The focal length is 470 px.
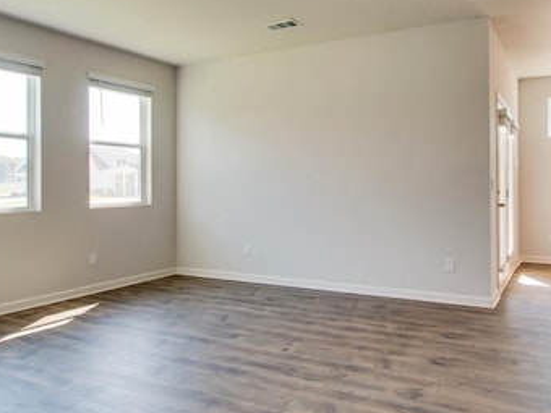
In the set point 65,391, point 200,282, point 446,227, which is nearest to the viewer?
point 65,391

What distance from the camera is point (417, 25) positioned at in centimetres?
437

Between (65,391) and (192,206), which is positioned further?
(192,206)

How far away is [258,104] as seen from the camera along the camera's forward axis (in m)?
5.53

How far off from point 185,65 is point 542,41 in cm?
428

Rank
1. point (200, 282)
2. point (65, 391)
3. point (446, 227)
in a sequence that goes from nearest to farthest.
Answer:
point (65, 391)
point (446, 227)
point (200, 282)

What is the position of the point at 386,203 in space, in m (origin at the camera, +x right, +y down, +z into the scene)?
(1.16, -0.04, 4.73)

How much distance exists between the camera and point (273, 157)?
5447mm

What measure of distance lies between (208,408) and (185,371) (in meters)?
0.55

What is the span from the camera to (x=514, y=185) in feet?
20.6

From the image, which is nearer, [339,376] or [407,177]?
[339,376]

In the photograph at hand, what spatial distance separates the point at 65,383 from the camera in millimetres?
2929

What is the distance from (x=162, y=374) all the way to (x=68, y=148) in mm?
2932

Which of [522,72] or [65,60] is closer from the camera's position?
[65,60]

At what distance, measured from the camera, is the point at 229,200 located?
229 inches

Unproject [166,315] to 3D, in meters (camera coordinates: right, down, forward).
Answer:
(-0.95, 0.95, 4.33)

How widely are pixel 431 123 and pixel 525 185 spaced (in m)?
3.14

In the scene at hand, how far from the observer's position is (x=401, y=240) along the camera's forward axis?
4657 mm

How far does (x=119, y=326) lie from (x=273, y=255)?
6.47 ft

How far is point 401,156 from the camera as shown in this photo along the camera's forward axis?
462cm

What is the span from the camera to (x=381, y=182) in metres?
4.75

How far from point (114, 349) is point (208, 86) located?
351 cm

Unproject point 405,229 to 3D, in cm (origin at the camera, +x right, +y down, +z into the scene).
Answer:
(133, 22, 462)
